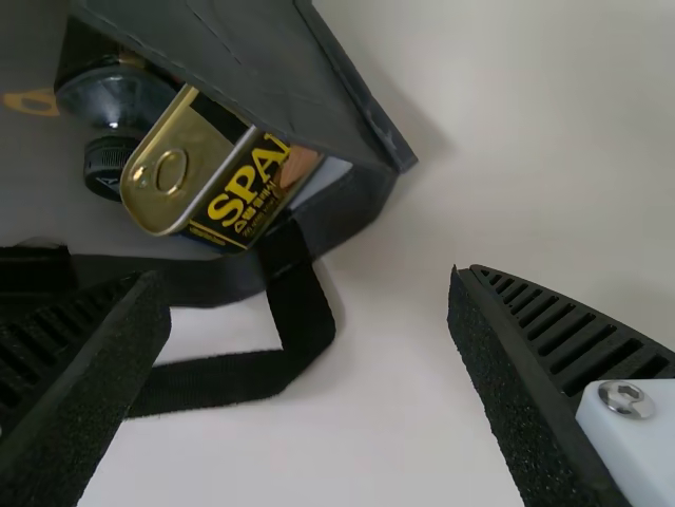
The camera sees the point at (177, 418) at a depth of 20.4cm.
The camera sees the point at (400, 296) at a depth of 18.2cm.
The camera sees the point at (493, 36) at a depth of 20.0cm.
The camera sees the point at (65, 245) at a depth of 18.0cm.
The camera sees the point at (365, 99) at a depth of 17.6cm.
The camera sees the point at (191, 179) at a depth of 17.9cm.
